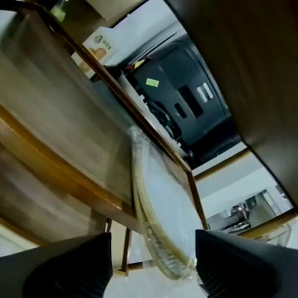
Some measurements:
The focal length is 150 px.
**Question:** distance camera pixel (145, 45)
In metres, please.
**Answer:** Roughly 0.850 m.

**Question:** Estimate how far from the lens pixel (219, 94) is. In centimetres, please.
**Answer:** Close to 75.5 cm.

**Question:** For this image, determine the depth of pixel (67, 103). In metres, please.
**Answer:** That's 0.199 m.

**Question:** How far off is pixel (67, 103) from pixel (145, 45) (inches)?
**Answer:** I get 34.9 in.

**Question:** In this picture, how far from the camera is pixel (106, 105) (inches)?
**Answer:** Estimated at 12.5 in.

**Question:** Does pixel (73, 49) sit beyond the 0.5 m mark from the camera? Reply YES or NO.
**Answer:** NO

